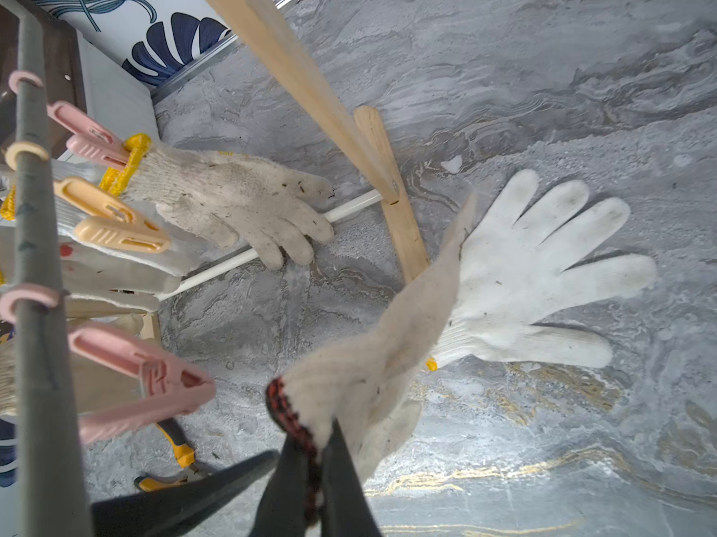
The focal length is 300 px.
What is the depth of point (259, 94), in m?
0.461
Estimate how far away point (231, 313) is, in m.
0.436
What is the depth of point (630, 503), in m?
0.252
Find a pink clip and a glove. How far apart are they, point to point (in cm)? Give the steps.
Pink clip: at (179, 388), depth: about 15.9 cm
Glove: at (520, 284), depth: about 29.3 cm
Gap in the image plane: about 27.4 cm
Depth gap = 29.3 - 15.9 = 13.4 cm
Straight-line distance = sqrt(gap in the image plane^2 + depth gap^2) = sqrt(27.4^2 + 13.4^2) = 30.5 cm
